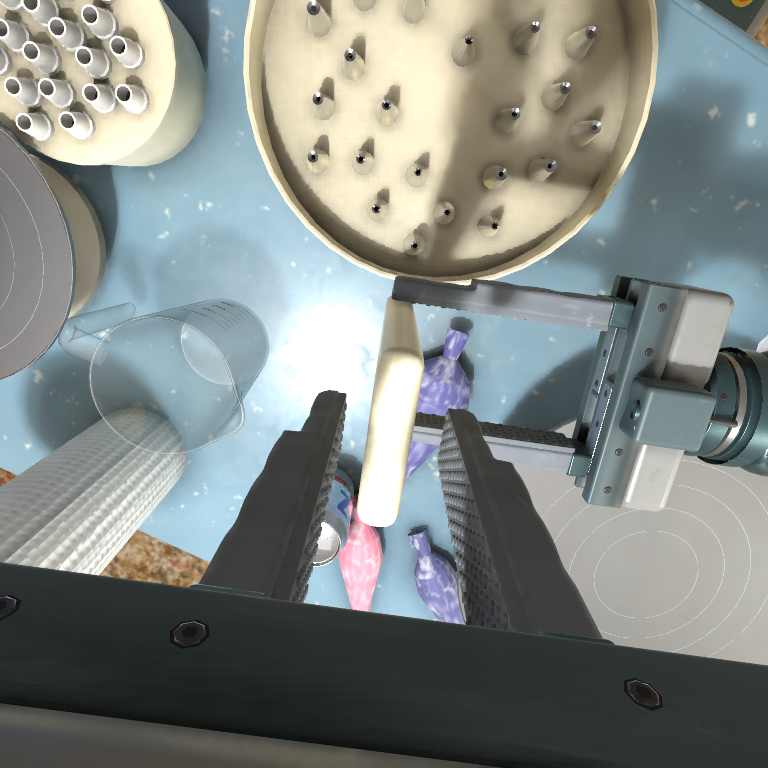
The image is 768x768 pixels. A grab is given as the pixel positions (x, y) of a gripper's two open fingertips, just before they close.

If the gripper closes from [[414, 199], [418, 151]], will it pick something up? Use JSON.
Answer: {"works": true}

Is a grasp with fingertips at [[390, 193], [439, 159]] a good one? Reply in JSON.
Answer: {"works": true}

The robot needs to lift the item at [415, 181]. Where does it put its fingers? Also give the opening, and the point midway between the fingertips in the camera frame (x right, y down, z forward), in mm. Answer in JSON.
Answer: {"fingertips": [[400, 192], [430, 162]], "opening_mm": 34, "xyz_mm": [26, -169, 432]}

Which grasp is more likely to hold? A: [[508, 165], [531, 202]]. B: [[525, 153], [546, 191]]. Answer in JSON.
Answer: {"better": "B", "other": "slips"}

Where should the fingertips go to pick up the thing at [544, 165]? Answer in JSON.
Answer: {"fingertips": [[517, 167], [560, 171]]}

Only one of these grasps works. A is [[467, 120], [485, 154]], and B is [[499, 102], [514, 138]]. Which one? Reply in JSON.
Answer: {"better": "B", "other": "misses"}

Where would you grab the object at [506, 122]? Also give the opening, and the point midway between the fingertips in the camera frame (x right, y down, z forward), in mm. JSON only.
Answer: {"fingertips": [[484, 130], [526, 113]], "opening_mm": 34, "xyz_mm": [97, -208, 419]}

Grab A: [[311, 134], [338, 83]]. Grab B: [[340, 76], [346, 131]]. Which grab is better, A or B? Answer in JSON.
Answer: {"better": "A", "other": "slips"}

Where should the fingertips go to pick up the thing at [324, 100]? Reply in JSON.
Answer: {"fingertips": [[304, 123], [343, 95]]}

